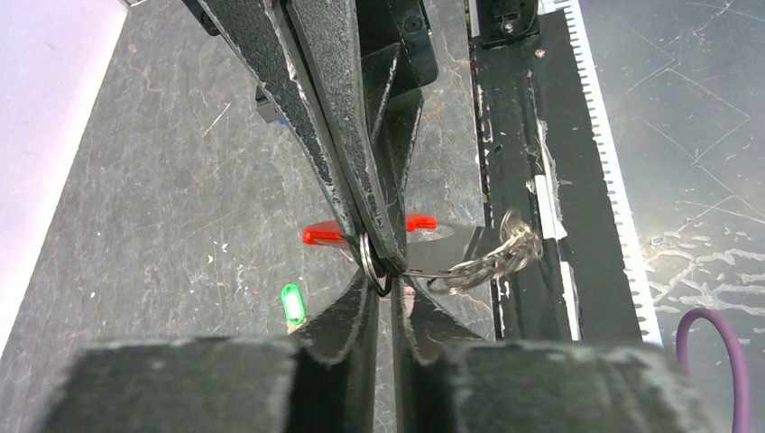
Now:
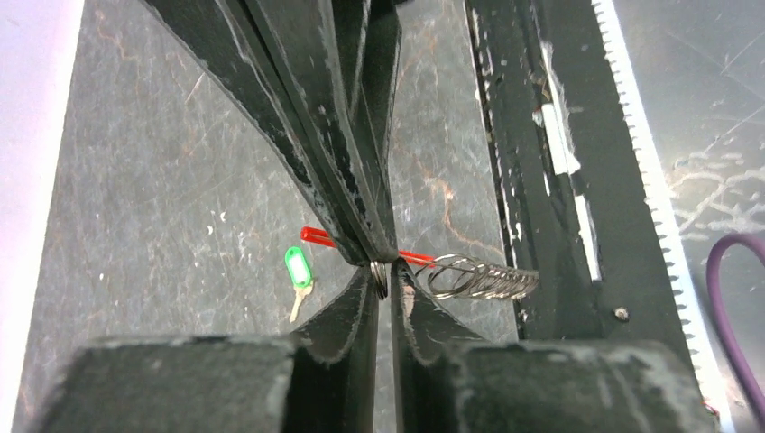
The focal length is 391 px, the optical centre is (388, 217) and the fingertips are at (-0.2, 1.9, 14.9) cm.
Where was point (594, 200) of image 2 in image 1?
[578, 267]
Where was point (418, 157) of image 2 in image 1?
[418, 211]
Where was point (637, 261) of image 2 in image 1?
[615, 326]
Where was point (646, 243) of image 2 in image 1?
[624, 310]
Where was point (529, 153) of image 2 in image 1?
[521, 217]
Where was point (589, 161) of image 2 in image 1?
[575, 229]
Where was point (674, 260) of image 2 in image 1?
[648, 329]
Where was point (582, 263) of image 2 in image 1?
[564, 325]
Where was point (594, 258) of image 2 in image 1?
[576, 320]
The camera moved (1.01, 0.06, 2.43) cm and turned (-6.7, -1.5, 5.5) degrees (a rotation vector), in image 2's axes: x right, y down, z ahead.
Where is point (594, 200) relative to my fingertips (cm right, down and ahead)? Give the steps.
Match in image 1: (578, 267)
Lens distortion: small
Corrected for the turn = (578, 267) rotated by (6.7, 1.5, -5.5) degrees = (592, 202)
Shift in x = 592 - 594 = -2 px, too small to triangulate
Estimated depth ≈ 33.0 cm
Right of the camera ≈ 17.6 cm
Down from the camera ≈ -1.4 cm
Offset = (right, down, depth) - fingertips = (17.6, -1.4, 33.0) - (-0.2, 1.9, 14.9) = (17.8, -3.3, 18.1) cm
If I closed now, would that point be between the fingertips? no
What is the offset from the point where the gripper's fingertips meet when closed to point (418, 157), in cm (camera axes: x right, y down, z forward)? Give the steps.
Match in image 1: (418, 211)
Lens distortion: small
Corrected for the turn = (418, 211) rotated by (6.7, 1.5, -5.5) degrees = (426, 162)
Shift in x = 426 - 418 = 8 px, too small to triangulate
Estimated depth ≈ 40.4 cm
Right of the camera = (x - centre x) * depth / focal length = (418 - 388) * 40.4 / 391 = 3.1 cm
Down from the camera = (y - centre y) * depth / focal length = (157 - 217) * 40.4 / 391 = -6.2 cm
Offset = (right, down, depth) - fingertips = (3.1, -6.2, 40.4) - (-0.2, 1.9, 14.9) = (3.3, -8.1, 25.5) cm
If I closed now, would that point be between the fingertips? no
